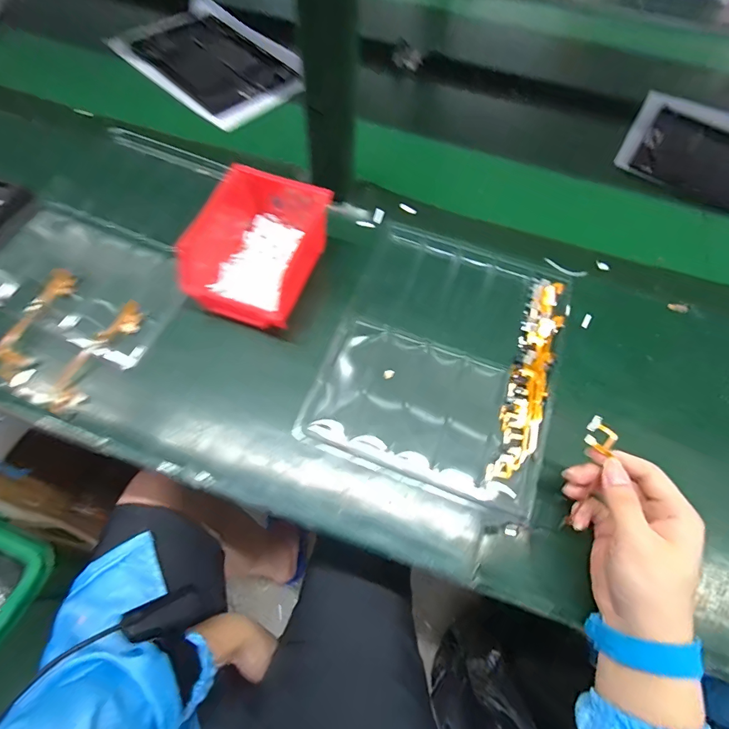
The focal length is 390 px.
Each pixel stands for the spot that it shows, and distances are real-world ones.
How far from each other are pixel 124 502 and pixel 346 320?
428mm

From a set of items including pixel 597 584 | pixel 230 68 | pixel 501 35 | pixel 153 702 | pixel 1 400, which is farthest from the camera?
pixel 501 35

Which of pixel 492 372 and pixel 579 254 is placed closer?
pixel 492 372

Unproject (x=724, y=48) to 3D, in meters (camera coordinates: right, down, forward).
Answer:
(0.932, -0.820, 0.999)

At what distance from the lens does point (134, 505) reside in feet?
1.815

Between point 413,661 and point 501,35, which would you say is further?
point 501,35

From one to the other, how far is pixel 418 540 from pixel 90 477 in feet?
2.915

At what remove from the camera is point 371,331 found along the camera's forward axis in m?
0.399

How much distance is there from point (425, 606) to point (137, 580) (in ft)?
2.262

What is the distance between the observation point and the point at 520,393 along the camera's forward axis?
37.6cm

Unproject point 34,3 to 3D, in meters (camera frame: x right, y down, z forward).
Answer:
(-0.653, -0.715, 0.764)

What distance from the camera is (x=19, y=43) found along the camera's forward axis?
2.359ft

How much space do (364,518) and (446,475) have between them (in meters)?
0.082

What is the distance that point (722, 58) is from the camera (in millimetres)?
1020

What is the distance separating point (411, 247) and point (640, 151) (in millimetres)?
420

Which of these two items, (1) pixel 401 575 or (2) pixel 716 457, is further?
(1) pixel 401 575

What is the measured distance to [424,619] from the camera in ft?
2.964

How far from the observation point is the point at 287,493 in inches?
12.94

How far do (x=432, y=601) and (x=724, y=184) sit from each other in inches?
37.86

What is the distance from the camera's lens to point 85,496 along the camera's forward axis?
0.892m

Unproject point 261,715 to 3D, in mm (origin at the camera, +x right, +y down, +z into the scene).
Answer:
(-114, 386, 424)

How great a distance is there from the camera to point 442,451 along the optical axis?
1.171 ft

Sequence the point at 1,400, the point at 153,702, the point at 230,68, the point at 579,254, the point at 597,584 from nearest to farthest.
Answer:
the point at 597,584 < the point at 153,702 < the point at 1,400 < the point at 579,254 < the point at 230,68
